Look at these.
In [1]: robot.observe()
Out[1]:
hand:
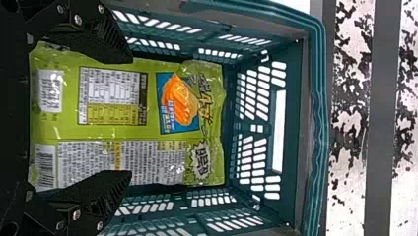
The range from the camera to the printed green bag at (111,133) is 23 cm.
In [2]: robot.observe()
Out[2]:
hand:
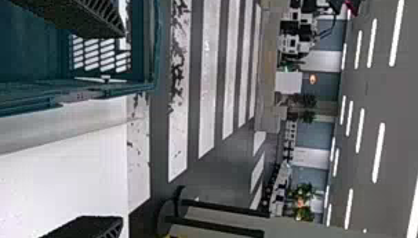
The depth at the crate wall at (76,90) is 32 cm.
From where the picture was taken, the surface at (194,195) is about 338 cm away.
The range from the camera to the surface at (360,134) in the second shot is 777 cm.
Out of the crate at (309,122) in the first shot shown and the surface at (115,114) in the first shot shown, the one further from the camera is the surface at (115,114) in the first shot shown.
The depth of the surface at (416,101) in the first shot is 183 cm.
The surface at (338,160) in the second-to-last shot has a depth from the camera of 151 cm.
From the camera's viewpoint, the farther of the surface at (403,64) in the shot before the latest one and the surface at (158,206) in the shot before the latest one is the surface at (403,64) in the shot before the latest one.
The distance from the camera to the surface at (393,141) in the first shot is 173 cm.
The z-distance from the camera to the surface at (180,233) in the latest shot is 272 cm.
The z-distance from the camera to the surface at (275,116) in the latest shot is 683 cm.
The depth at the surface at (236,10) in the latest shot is 431 cm.
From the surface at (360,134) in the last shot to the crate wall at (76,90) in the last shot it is 860 cm.
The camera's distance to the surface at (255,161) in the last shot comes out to 734 cm.
